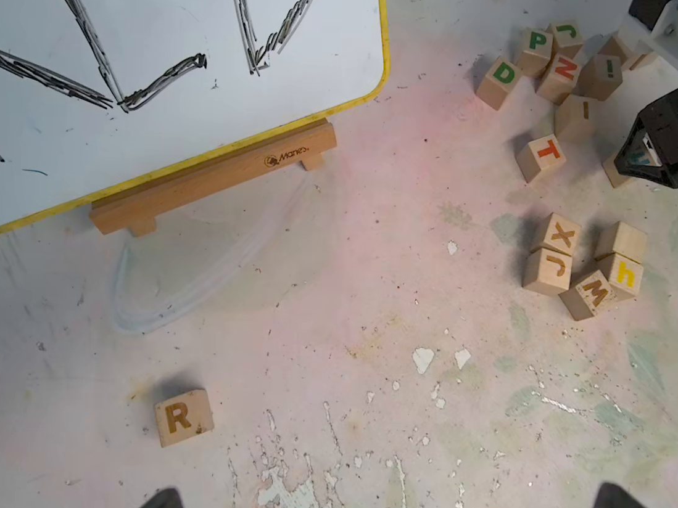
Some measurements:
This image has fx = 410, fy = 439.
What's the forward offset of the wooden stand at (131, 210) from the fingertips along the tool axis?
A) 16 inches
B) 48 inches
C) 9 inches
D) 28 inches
C) 9 inches
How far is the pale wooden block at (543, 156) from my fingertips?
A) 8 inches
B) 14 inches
B) 14 inches
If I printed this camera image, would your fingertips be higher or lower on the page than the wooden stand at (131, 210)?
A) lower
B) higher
A) lower
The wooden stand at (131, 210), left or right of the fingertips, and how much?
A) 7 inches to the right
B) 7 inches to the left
B) 7 inches to the left
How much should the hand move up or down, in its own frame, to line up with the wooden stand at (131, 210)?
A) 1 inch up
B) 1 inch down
B) 1 inch down
